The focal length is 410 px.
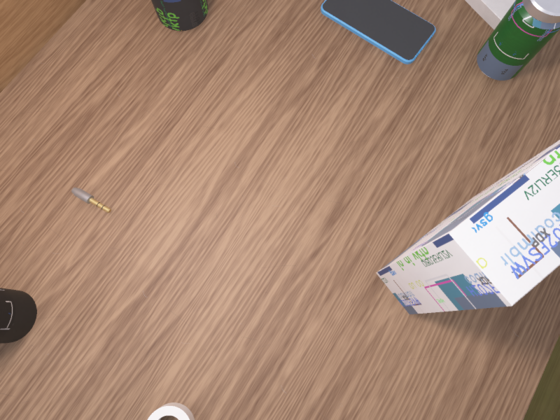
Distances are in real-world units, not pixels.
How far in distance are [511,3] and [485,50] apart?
9.9 centimetres

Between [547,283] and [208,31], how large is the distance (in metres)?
0.552

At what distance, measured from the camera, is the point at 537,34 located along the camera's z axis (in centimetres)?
46.7

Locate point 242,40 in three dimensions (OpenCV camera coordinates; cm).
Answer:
(-5.3, -24.1, 57.9)

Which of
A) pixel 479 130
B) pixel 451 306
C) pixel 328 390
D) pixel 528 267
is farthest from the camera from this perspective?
pixel 479 130

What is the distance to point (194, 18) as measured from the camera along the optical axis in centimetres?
56.6

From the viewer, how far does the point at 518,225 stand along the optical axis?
10.93 inches

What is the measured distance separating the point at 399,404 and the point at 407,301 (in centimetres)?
11.4

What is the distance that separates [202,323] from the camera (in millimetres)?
473

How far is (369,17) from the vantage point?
0.579 meters

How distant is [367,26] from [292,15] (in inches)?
4.26

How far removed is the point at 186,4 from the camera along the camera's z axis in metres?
0.537

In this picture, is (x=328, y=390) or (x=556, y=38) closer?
(x=328, y=390)

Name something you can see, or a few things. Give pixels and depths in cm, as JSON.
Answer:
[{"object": "plug", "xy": [89, 199], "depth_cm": 50.5}, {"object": "box", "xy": [486, 245], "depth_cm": 27.4}, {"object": "phone", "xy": [383, 25], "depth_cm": 57.6}]

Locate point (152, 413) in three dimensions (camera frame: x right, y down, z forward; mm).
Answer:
(-135, 215, 430)

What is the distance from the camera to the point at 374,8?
22.98 inches

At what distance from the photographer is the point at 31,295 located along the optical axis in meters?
0.482

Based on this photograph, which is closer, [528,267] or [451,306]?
[528,267]
